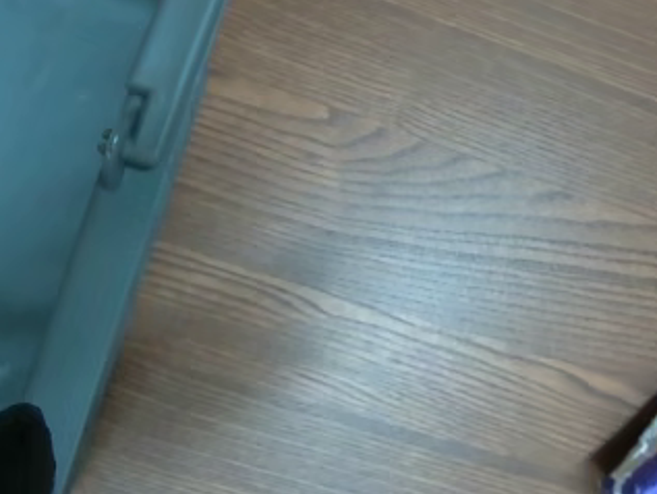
Input: Estimate how far from the lens point x=301, y=316 is. I need it in cm.
Output: 46.0 cm
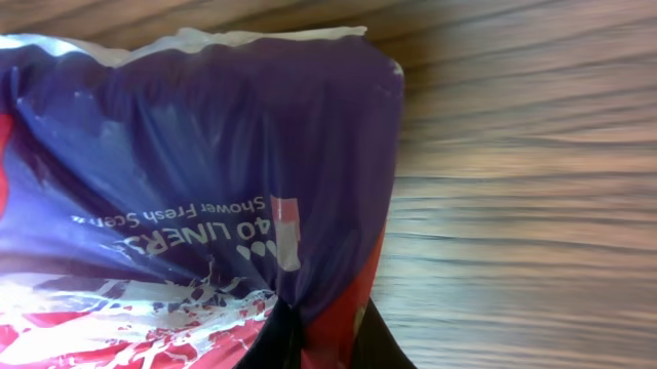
Input: Estimate how far from the lens point x=555, y=75 is. I need it in cm.
Output: 9.0 cm
